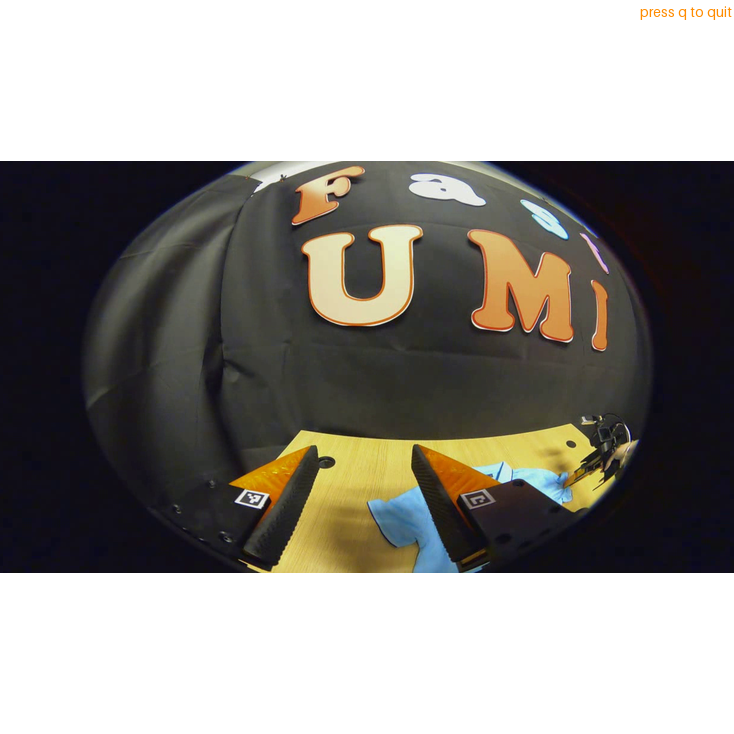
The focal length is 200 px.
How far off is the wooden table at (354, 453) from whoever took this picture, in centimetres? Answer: 50.8 cm
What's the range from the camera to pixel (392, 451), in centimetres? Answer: 51.6 cm
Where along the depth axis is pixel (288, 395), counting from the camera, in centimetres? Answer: 56.8 cm
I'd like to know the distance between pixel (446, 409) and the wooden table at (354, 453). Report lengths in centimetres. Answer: 30.3 cm
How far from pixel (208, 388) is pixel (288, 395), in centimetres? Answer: 26.1 cm
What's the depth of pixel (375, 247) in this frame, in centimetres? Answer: 40.1 cm
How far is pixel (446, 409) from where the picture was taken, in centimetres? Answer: 49.5 cm
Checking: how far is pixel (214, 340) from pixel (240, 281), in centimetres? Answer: 21.6 cm
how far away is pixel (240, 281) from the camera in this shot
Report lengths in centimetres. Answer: 43.1 cm
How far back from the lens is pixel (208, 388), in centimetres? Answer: 39.5 cm
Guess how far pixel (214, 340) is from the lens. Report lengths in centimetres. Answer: 41.7 cm
